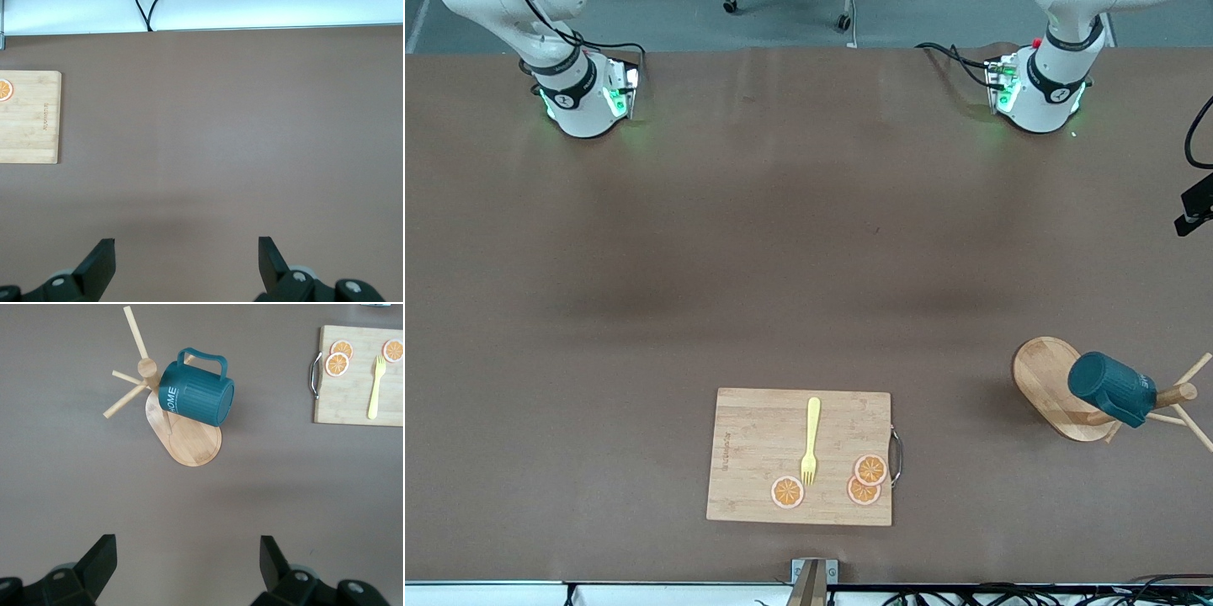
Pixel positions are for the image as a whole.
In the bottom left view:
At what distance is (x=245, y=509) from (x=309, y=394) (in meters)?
0.34

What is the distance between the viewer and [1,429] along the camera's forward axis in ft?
1.88

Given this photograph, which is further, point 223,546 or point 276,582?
point 223,546

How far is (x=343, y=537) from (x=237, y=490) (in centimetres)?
33.1

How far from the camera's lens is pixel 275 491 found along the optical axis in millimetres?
639

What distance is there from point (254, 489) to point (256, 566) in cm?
21.3

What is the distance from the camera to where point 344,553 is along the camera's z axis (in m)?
0.67

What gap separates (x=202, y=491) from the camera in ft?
2.05

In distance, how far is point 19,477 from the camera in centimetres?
58.5

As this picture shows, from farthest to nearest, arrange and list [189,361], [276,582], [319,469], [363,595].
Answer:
[319,469] > [189,361] > [276,582] > [363,595]

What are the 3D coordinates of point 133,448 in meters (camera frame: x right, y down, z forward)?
(-0.171, -0.023, 0.601)

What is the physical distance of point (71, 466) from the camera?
0.59 m

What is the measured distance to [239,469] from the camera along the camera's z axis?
626mm

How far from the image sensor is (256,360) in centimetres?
60.4

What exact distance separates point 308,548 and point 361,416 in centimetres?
37.5

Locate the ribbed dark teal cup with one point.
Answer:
(196,396)

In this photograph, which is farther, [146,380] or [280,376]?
[280,376]

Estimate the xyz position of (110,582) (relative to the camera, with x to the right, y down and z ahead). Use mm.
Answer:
(-241, 326, 629)
